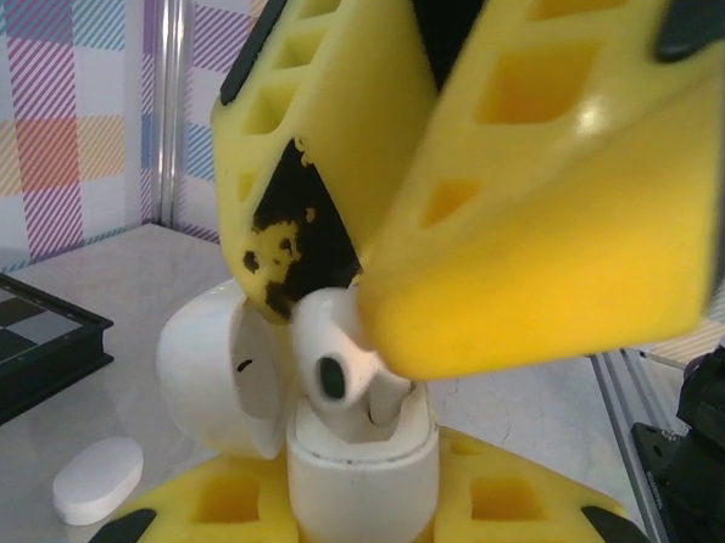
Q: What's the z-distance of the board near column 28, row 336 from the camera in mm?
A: 395
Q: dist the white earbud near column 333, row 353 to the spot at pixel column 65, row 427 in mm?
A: 404
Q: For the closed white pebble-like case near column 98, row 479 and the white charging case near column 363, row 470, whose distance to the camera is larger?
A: closed white pebble-like case
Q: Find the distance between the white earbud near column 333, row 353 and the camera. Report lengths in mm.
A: 55
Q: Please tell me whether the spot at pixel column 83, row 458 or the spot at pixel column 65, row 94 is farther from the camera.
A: spot at pixel column 65, row 94
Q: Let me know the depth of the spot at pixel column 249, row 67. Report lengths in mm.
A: 82
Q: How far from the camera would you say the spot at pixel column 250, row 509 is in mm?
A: 69
